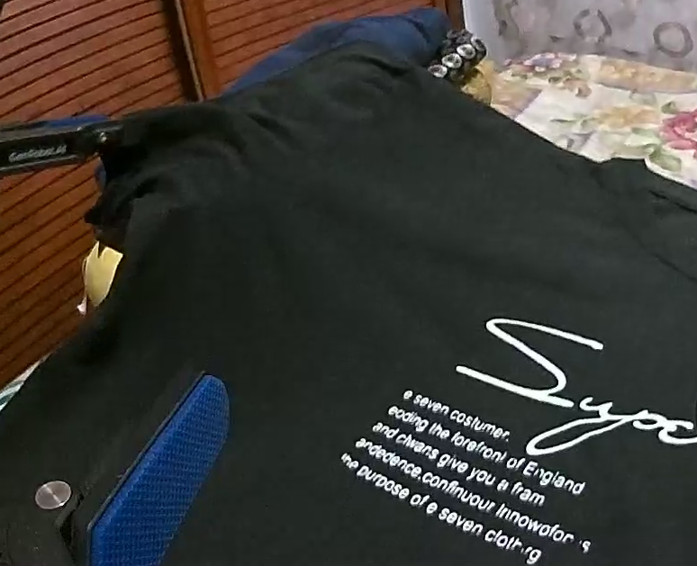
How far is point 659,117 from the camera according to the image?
40.61 inches

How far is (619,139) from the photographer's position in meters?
0.970

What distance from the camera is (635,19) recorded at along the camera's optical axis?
1776 millimetres

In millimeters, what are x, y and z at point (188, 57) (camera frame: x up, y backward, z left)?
(377, -926, 290)

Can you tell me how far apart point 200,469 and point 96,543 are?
3.7 centimetres

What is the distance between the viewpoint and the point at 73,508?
0.259 feet

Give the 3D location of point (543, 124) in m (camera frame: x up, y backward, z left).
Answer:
(0.317, -1.086, -0.385)

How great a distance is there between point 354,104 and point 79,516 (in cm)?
44.1

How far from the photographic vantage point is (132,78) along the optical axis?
34.18 inches

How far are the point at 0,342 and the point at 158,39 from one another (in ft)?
1.866

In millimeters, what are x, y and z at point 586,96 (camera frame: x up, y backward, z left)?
(418, -1177, -526)

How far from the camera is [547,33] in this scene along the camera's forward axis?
81.39 inches

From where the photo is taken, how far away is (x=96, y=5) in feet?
2.531

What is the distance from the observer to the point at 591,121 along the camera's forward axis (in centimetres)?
106.5

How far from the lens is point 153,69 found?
889 millimetres
